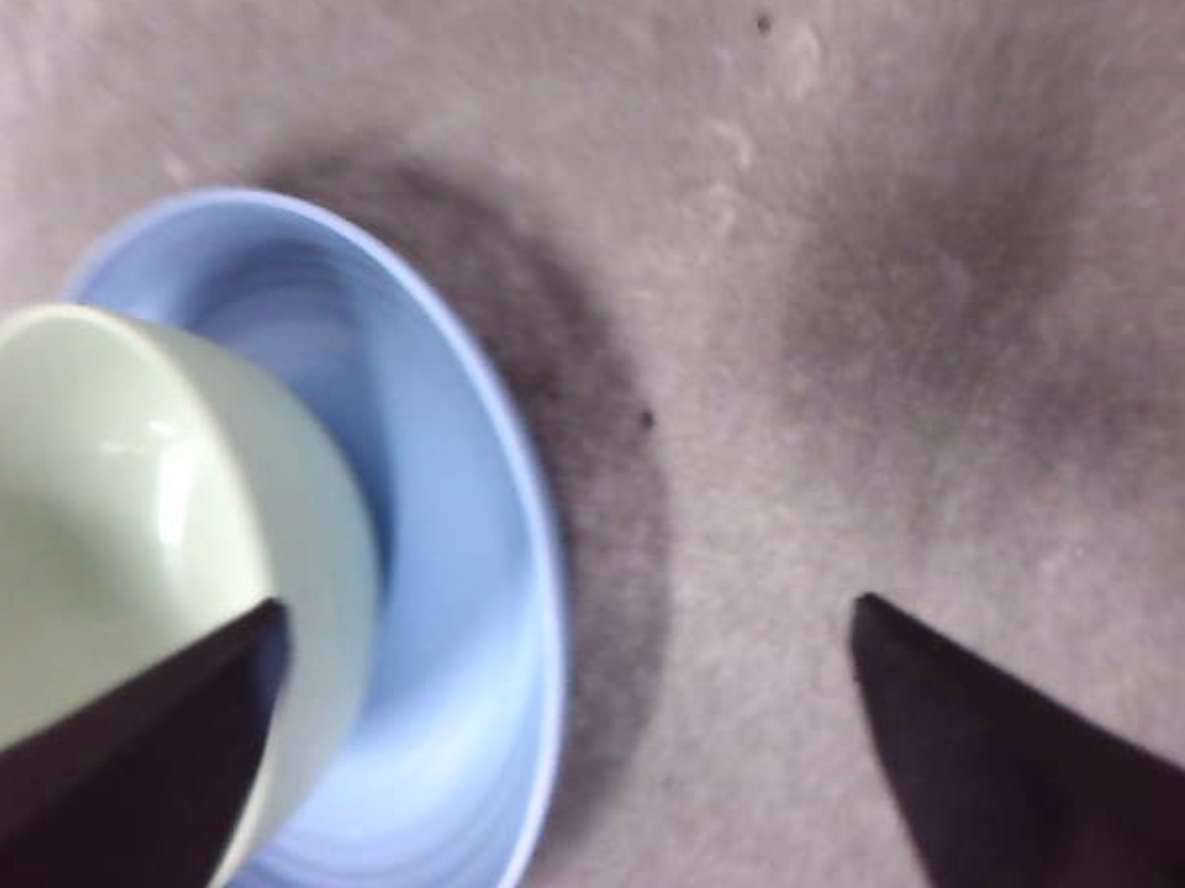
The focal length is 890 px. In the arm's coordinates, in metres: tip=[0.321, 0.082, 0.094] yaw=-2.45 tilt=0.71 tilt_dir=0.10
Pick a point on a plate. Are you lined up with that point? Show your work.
Plate: pixel (454, 592)
Spot straight below the gripper: (758, 563)
Gap right in the picture ~ -0.074 m
Gap up in the picture ~ -0.014 m
Picture right, in the arm's axes = (cos(yaw), sin(yaw)) = (cos(-2.45), sin(-2.45)) = (-0.770, -0.638)
Picture up, in the arm's axes = (-sin(yaw), cos(yaw)) = (0.638, -0.770)
Move = gap right * picture right + gap up * picture up = -0.074 * (-0.770, -0.638) + (-0.014) * (0.638, -0.770) = (0.048, 0.058) m
New position = tip + move = (0.321, 0.082) + (0.048, 0.058) = (0.369, 0.140) m
Length of the move = sqrt(0.048**2 + 0.058**2) = 0.075 m
Lined up (within 0.02 m)? 0.075 >= 0.02, so no
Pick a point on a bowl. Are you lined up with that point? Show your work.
Bowl: pixel (97, 513)
Spot straight below the gripper: (758, 563)
Gap right in the picture ~ -0.187 m
Gap up in the picture ~ -0.002 m
Picture right, in the arm's axes = (cos(yaw), sin(yaw)) = (cos(-2.45), sin(-2.45)) = (-0.770, -0.638)
Picture up, in the arm's axes = (-sin(yaw), cos(yaw)) = (0.638, -0.770)
Move = gap right * picture right + gap up * picture up = -0.187 * (-0.770, -0.638) + (-0.002) * (0.638, -0.770) = (0.143, 0.121) m
New position = tip + move = (0.321, 0.082) + (0.143, 0.121) = (0.464, 0.203) m
Length of the move = sqrt(0.143**2 + 0.121**2) = 0.187 m
Lined up (within 0.02 m)? 0.187 >= 0.02, so no
